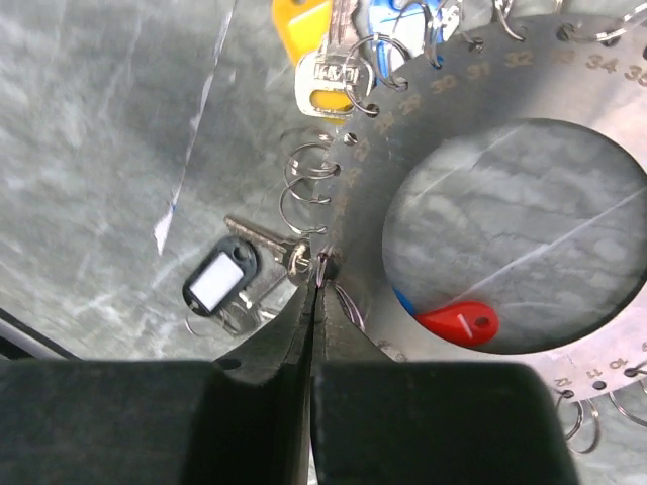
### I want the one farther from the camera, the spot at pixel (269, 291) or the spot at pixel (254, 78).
spot at pixel (269, 291)

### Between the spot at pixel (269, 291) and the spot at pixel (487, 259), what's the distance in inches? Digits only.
3.6

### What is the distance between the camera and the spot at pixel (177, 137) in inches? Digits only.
6.3

